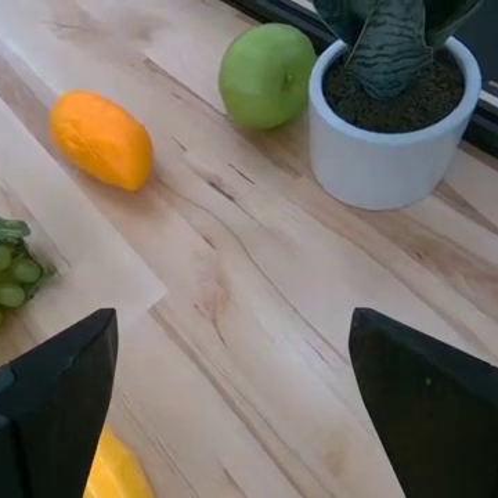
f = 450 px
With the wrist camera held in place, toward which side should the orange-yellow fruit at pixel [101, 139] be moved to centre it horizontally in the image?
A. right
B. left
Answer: A
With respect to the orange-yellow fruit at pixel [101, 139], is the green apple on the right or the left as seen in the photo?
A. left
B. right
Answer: B
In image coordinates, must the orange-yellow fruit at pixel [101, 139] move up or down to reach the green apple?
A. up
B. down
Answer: A
